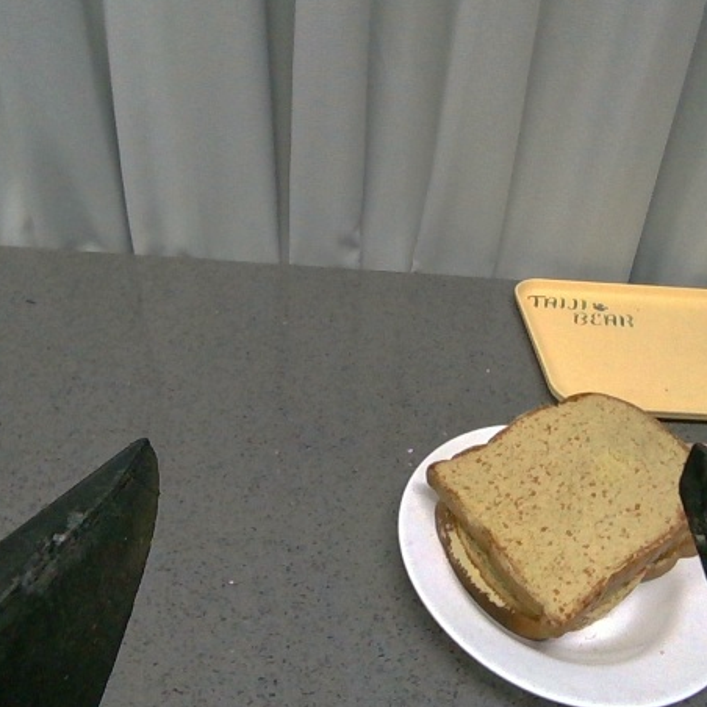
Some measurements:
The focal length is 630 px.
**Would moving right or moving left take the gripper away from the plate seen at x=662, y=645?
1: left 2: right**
1

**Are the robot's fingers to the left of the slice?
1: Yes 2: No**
1

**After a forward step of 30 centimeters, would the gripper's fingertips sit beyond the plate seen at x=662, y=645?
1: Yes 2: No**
1

